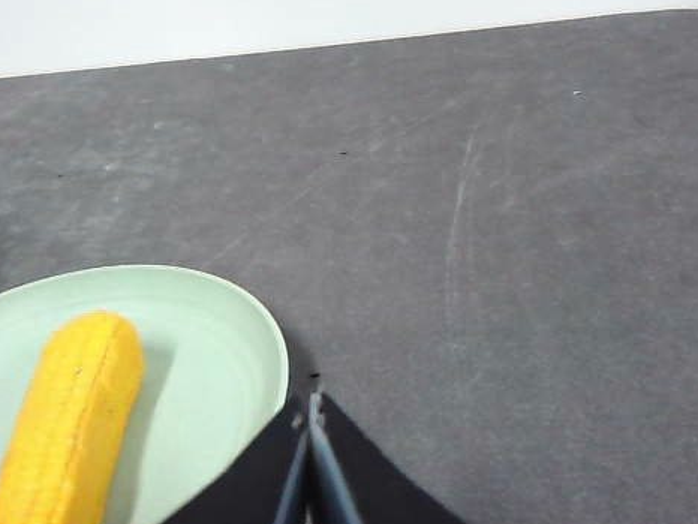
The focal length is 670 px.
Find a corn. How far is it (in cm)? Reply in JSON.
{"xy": [50, 493], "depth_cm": 22.7}
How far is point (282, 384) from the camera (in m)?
0.271
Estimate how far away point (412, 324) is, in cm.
33.5
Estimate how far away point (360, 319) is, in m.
0.343
